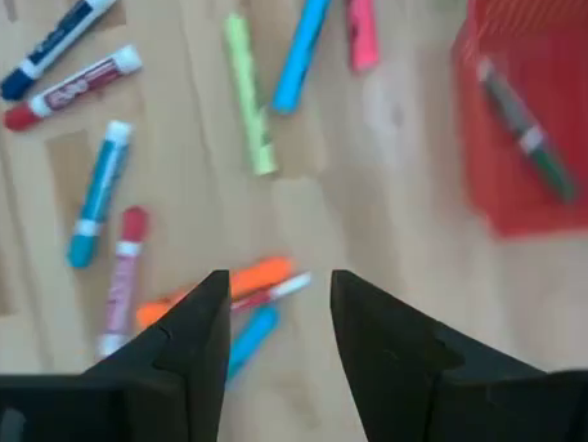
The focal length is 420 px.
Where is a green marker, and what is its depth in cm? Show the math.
Pixel: (237, 35)
Endpoints: (233, 14), (266, 174)
Size in the image = √((266 - 233)² + (174 - 14)²) = 163 px
Physical size ≈ 12.0 cm
Depth = focal length · physical size / size in the image = 420 · 12.0 / 163 = 30.9 cm
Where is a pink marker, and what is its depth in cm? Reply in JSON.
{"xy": [134, 217], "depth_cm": 32.2}
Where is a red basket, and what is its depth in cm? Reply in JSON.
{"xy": [555, 30], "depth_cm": 29.5}
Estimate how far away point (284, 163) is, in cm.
32.2
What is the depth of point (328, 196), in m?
0.320
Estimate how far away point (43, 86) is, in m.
0.340
